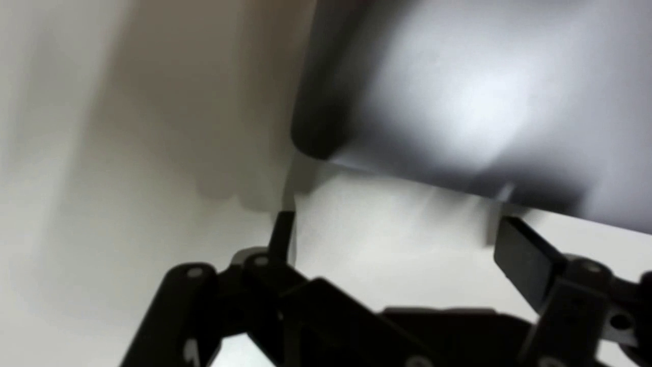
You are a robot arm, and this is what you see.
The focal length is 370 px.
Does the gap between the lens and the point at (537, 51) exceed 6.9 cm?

Yes

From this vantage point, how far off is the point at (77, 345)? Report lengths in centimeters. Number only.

18.3

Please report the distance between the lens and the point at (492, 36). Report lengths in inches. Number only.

4.8

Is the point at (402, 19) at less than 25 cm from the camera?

Yes

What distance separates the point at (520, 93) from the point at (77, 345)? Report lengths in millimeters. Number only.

226

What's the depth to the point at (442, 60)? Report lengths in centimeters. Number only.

12.4

